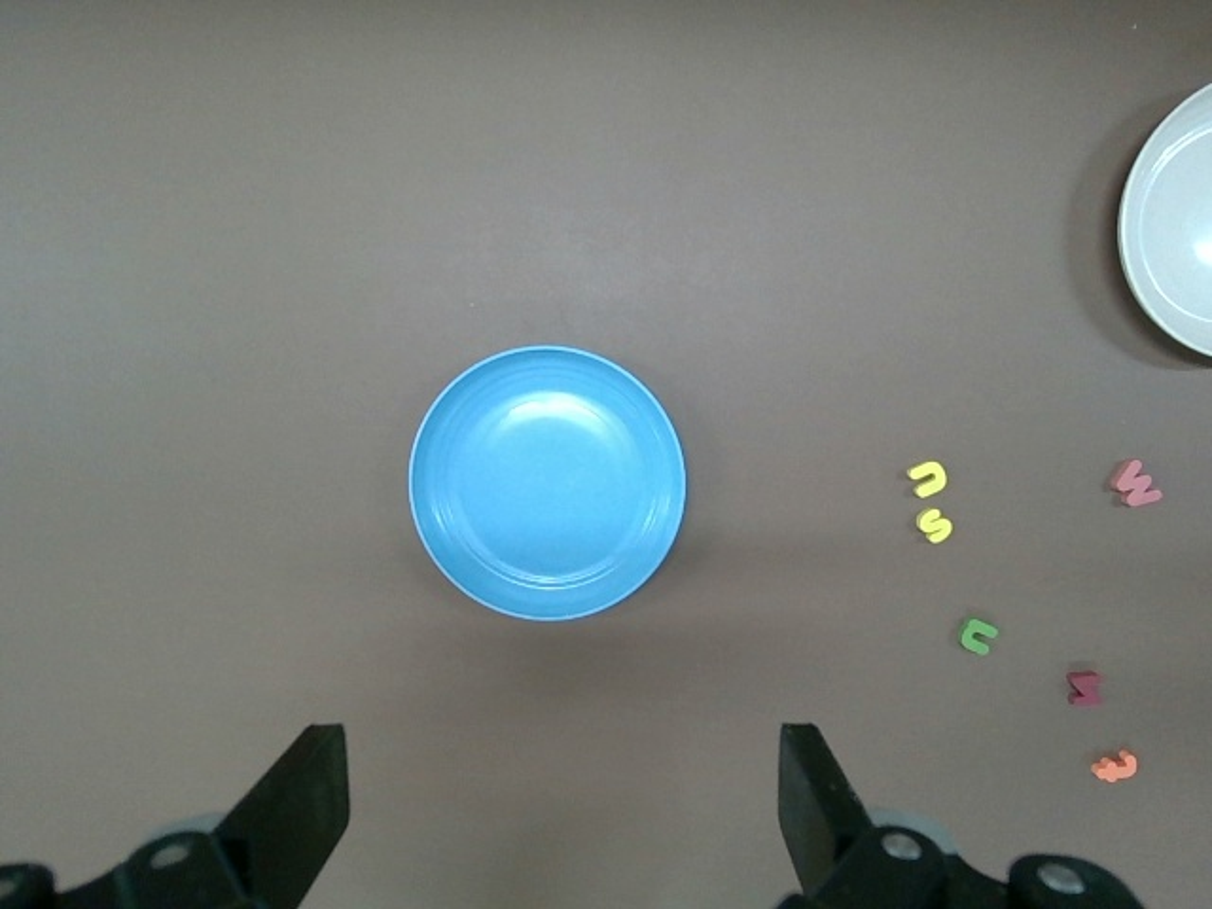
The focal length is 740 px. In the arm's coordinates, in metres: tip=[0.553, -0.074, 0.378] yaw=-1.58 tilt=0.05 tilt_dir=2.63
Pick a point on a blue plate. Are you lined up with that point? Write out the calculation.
Blue plate: pixel (550, 468)
Where the gripper would land: (610, 480)
Offset right in the image ≈ -0.044 m
Offset up in the image ≈ 0.010 m
Image right, in the arm's axes = (cos(yaw), sin(yaw)) = (cos(-1.58), sin(-1.58)) = (-0.009, -1.000)
Image up, in the arm's axes = (-sin(yaw), cos(yaw)) = (1.000, -0.009)
Move = offset right × image right + offset up × image up = -0.044 × (-0.009, -1.000) + 0.010 × (1.000, -0.009) = (0.010, 0.044) m
Goal = tip + move = (0.553, -0.074) + (0.010, 0.044) = (0.563, -0.030) m
Length of the move = √(0.010² + 0.044²) = 0.045 m
Lined up (within 0.02 m)? 0.045 ≥ 0.02, so no
